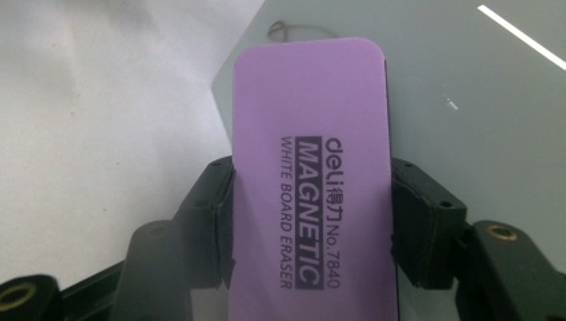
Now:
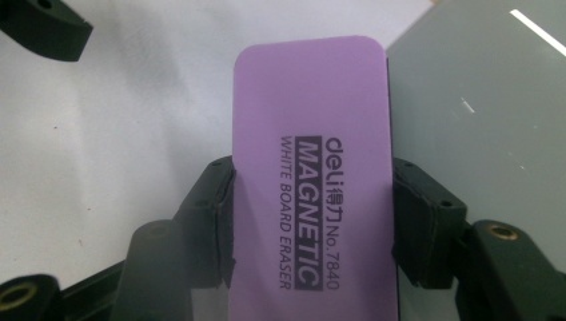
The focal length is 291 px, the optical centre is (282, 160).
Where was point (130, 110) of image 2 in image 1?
[111, 40]
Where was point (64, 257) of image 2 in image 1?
[60, 122]
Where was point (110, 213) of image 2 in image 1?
[94, 100]
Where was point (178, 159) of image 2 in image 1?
[148, 73]
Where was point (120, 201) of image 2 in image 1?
[102, 94]
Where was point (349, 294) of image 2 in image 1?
moved
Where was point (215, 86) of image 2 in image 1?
[182, 30]
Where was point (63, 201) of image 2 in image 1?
[59, 90]
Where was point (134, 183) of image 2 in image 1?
[113, 84]
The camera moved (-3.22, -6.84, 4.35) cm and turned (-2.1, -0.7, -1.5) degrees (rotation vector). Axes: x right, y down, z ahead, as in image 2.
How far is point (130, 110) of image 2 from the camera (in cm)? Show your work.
Match in image 1: (111, 40)
Lens distortion: small
With the camera's turn undone = (111, 40) rotated by (2.1, 0.7, 1.5) degrees = (116, 24)
Disparity in y = 24 - 110 = -86 px
Pixels from centre = 24 - 160 = -136 px
Depth = (focal length × move down - pixels from centre × move ahead) / disparity = (291 × (-6.84) - (-136) × 4.35) / (-86) = (-1990.44 - (-591.6)) / (-86) = -1398.84 / (-86) = 16.3 cm
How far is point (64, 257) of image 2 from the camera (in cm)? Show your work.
Match in image 1: (60, 122)
Lens distortion: small
With the camera's turn undone = (60, 122) rotated by (2.1, 0.7, 1.5) degrees = (66, 106)
Disparity in y = 106 - 257 = -151 px
Pixels from centre = 106 - 160 = -54 px
Depth = (focal length × move down - pixels from centre × move ahead) / disparity = (291 × (-6.84) - (-54) × 4.35) / (-151) = (-1990.44 - (-234.9)) / (-151) = -1755.54 / (-151) = 11.6 cm
